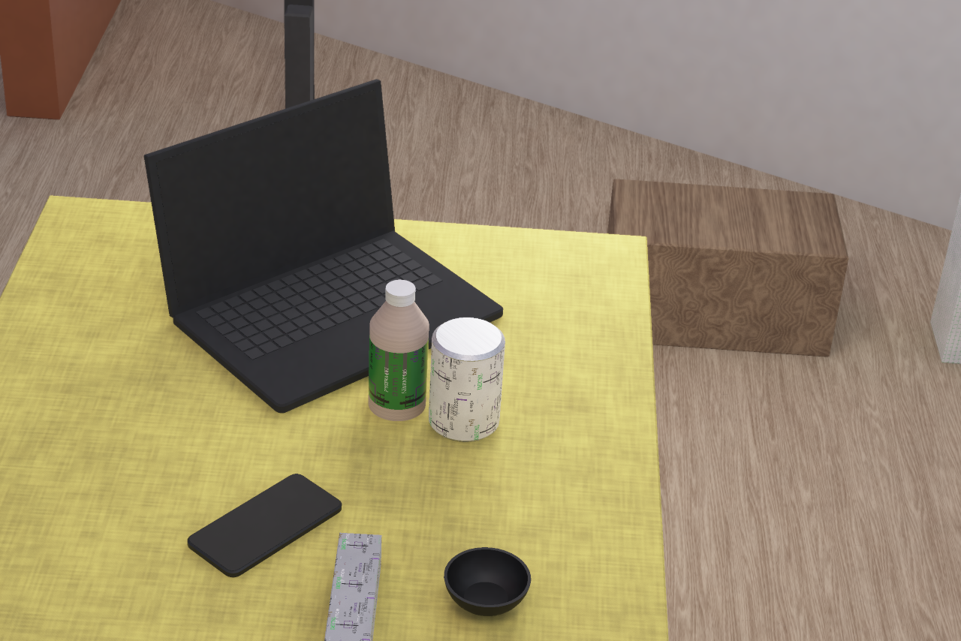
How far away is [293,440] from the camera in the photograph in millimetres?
1822

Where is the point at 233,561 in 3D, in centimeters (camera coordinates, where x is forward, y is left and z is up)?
(165.8, 23.0, -22.4)

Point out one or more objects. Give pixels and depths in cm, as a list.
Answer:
- bottle (398, 355): 181.0 cm
- bowl (486, 580): 166.0 cm

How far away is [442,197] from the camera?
3993 mm

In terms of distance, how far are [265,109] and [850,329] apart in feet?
4.994

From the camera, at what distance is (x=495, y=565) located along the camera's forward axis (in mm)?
1662

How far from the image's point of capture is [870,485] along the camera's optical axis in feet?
10.611

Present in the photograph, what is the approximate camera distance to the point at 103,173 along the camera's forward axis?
4.004 metres

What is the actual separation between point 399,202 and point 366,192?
187.5 cm

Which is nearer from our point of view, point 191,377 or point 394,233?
point 191,377

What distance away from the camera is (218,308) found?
198.9 cm

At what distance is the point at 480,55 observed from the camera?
4.416 meters

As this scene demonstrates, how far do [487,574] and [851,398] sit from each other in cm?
192.4

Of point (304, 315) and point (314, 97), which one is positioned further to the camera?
point (314, 97)

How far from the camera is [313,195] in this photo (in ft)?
6.717

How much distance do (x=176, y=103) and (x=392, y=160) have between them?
577 millimetres

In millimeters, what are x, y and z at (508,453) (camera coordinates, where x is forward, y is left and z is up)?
(1823, -29, -136)

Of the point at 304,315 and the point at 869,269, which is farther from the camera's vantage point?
the point at 869,269
